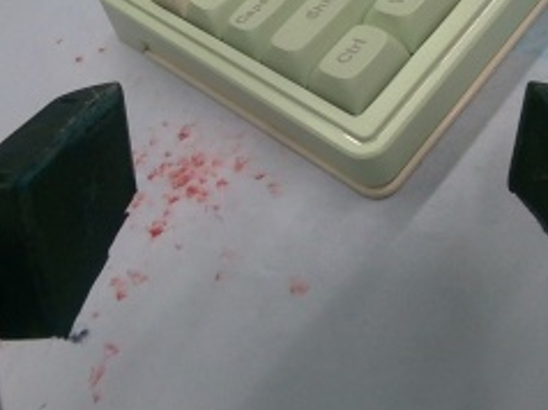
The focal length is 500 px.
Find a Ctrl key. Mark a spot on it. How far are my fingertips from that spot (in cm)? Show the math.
Where the fingertips would meet: at (319, 124), depth ≈ 10.8 cm
Ctrl key: at (362, 61), depth ≈ 12.7 cm
Ahead = object depth − fingertip depth = 12.7 − 10.8 = 1.9 cm
Right of the fingertips ≈ 1.2 cm
Down from the fingertips ≈ -1.7 cm
Distance = √(ahead² + right² + down²) = √(1.9² + 1.2² + (-1.7)²) = 2.8 cm
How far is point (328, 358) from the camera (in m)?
0.119
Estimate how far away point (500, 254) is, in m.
0.118
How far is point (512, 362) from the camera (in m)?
0.106
